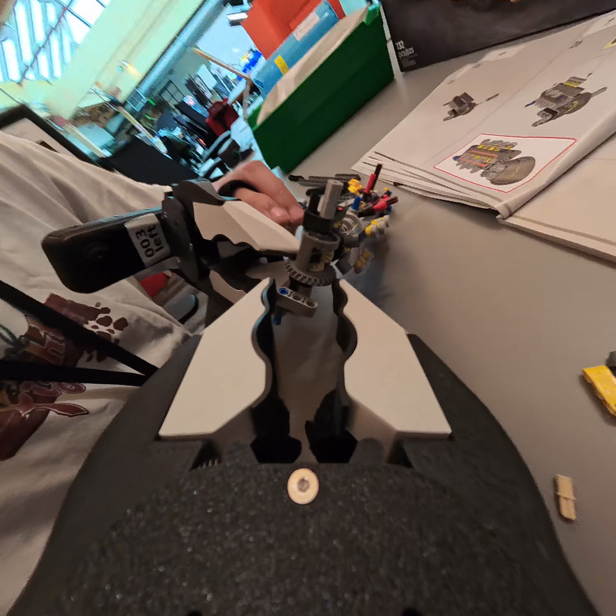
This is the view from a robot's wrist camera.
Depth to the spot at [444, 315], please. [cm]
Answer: 19.0
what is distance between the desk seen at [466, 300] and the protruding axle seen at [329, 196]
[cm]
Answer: 13.2
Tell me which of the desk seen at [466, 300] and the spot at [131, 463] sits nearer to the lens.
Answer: spot at [131, 463]
